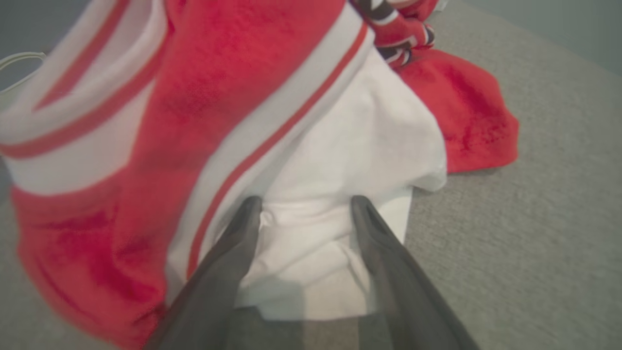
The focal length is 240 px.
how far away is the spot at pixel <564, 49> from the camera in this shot Roughly 18.1cm.
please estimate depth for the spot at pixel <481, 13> About 19.4cm.
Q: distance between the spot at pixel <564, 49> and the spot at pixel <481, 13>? Estimated: 7.3cm.
